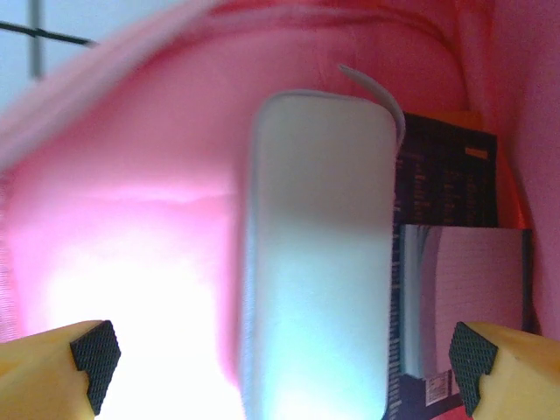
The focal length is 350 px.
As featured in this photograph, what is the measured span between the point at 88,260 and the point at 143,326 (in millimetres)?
47

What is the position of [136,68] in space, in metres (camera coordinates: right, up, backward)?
(-0.081, 0.082, -0.195)

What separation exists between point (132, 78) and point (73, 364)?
0.166 m

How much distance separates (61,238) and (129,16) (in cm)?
13.4

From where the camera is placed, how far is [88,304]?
0.184m

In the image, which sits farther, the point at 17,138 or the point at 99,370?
the point at 17,138

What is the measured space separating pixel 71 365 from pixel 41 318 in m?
0.126

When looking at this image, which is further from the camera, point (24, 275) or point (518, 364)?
point (24, 275)

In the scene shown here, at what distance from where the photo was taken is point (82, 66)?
0.185 m

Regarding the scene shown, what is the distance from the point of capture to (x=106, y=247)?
189 millimetres

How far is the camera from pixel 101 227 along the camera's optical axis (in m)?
0.189

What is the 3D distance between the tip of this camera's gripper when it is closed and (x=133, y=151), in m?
0.149

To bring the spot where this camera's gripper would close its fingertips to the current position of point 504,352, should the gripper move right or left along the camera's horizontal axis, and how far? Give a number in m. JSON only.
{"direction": "right", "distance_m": 0.047}

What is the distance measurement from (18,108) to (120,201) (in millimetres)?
65

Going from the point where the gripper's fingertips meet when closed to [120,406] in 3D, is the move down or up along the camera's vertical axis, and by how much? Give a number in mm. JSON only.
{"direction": "down", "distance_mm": 69}

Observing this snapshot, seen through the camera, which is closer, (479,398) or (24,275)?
(479,398)

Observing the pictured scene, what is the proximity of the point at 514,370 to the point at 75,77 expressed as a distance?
219 mm

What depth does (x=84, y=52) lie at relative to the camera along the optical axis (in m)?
0.190

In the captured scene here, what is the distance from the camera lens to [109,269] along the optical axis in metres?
0.189

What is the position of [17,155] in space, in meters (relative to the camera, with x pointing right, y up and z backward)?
(-0.127, 0.028, -0.166)

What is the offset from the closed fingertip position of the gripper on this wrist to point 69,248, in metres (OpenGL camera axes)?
(-0.112, 0.015, -0.088)

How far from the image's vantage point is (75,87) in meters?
0.182

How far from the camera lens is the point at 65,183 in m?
0.181

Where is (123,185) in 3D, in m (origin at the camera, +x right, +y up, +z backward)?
(-0.087, 0.015, -0.194)

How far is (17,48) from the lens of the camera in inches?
6.92
